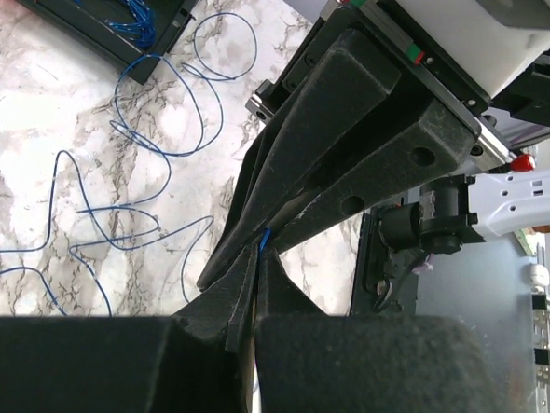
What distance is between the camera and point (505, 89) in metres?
0.176

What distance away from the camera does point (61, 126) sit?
1.083 ft

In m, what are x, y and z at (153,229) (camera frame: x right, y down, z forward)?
(-0.119, 0.023, 0.357)

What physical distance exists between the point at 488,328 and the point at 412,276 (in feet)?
0.736

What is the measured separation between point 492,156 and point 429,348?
11.7cm

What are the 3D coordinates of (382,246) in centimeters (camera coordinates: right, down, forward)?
(15.5, 5.8, 52.5)

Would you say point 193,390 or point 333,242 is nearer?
point 193,390

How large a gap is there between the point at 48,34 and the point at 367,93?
0.358 m

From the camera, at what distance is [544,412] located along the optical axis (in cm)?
69.3

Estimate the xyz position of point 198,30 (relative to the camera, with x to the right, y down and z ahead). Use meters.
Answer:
(-0.092, -0.210, 0.435)

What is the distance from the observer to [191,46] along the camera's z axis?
1.397 feet

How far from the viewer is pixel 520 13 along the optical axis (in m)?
0.087

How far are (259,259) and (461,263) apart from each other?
622mm

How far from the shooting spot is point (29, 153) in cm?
31.2

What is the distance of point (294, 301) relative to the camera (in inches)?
3.44

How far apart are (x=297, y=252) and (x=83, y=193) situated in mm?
244

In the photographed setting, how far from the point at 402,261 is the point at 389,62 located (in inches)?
18.94

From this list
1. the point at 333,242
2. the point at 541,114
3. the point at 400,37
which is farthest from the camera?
the point at 333,242

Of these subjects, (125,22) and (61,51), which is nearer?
(61,51)

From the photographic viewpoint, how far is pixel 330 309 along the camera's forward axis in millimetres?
460

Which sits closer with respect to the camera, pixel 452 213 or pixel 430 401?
pixel 430 401

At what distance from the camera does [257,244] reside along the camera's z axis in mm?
148

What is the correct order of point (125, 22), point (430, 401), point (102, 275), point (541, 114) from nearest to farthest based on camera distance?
point (430, 401), point (541, 114), point (102, 275), point (125, 22)
